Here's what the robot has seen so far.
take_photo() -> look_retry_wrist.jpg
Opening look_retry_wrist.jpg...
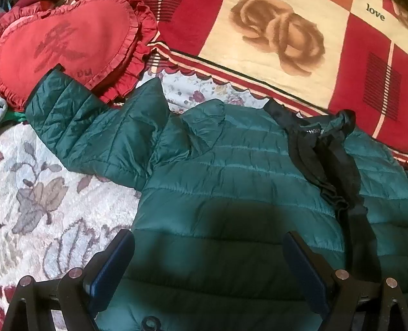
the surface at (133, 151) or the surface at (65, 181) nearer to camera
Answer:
The surface at (133, 151)
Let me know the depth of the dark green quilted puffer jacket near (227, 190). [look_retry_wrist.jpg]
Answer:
Roughly 20.0 cm
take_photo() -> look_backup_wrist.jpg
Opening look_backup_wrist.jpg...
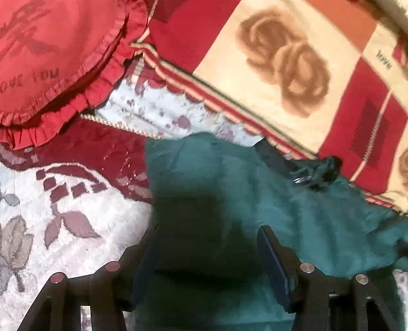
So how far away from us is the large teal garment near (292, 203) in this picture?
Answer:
Roughly 22.1 cm
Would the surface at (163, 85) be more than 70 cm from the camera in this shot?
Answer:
No
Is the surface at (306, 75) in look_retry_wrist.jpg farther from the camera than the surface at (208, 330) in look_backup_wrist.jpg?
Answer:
Yes
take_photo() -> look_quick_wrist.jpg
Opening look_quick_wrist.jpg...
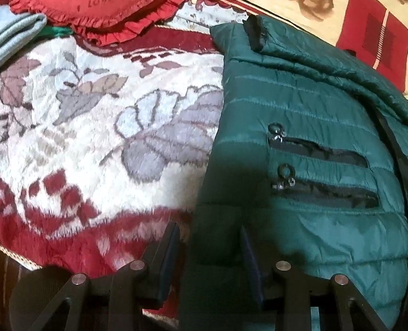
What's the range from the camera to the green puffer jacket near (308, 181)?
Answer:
Roughly 14.0 cm
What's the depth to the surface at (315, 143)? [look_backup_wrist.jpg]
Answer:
Roughly 34.1 cm
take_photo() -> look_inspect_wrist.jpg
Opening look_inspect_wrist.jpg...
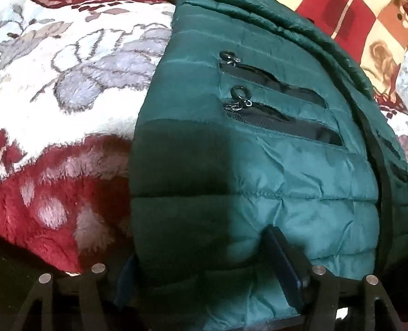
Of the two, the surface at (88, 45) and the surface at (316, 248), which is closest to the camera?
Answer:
The surface at (316, 248)
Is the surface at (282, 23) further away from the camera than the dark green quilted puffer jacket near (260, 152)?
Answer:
Yes
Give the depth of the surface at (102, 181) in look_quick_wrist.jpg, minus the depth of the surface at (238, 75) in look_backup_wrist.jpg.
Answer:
-13.9 cm
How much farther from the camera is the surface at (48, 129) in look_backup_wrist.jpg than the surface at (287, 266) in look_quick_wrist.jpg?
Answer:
17.7 cm
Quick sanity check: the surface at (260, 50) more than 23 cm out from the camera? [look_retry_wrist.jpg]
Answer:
Yes
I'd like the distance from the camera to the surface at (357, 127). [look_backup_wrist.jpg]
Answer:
Roughly 33.7 cm
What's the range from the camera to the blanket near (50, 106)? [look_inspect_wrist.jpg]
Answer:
Roughly 11.4 cm
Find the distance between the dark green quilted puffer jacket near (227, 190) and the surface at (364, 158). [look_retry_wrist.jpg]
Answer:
Roughly 26.1 cm
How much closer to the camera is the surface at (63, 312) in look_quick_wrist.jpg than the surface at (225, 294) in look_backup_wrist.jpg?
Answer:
10.4 cm
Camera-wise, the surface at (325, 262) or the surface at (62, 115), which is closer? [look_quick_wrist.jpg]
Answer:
The surface at (325, 262)
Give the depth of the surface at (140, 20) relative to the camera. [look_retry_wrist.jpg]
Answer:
Roughly 36.5 cm
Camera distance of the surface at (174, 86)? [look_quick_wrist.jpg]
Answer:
Roughly 24.3 cm
